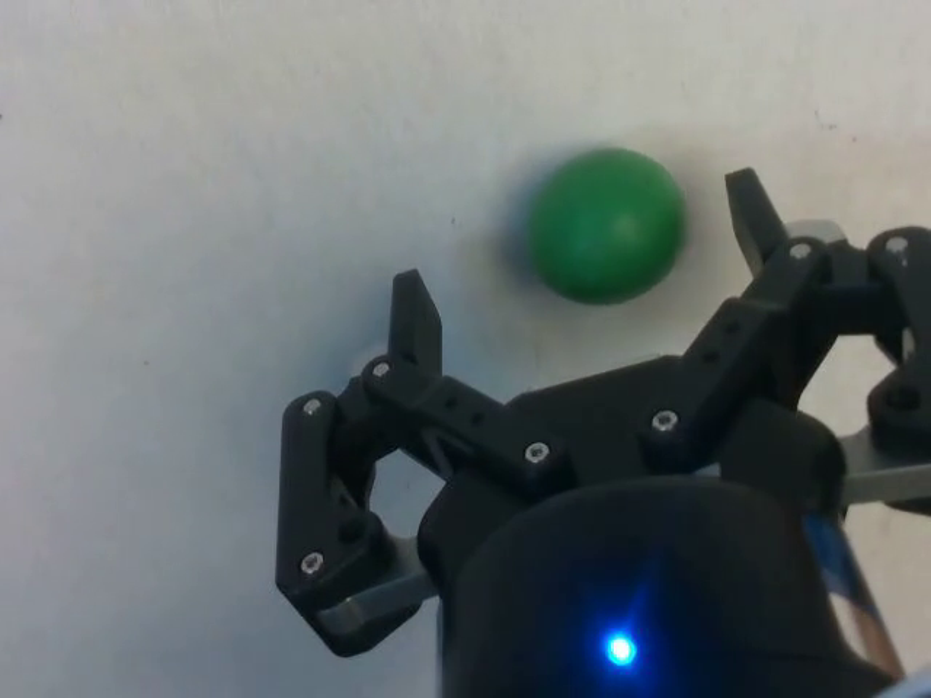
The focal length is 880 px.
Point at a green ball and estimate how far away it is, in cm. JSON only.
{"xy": [608, 214], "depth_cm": 22.7}
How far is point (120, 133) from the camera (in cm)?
25.3
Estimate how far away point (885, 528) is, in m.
0.347
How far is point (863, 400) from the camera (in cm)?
31.2
